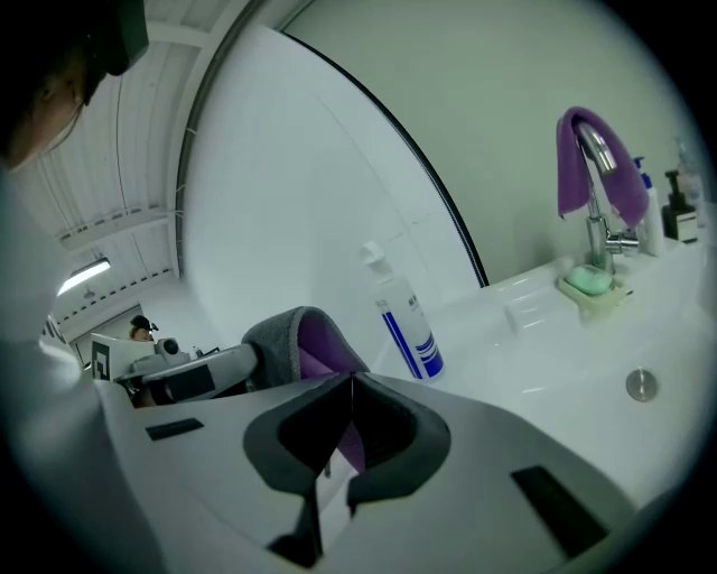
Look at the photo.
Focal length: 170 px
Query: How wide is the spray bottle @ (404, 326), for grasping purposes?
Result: About 56 mm.
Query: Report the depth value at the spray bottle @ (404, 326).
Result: About 229 mm.
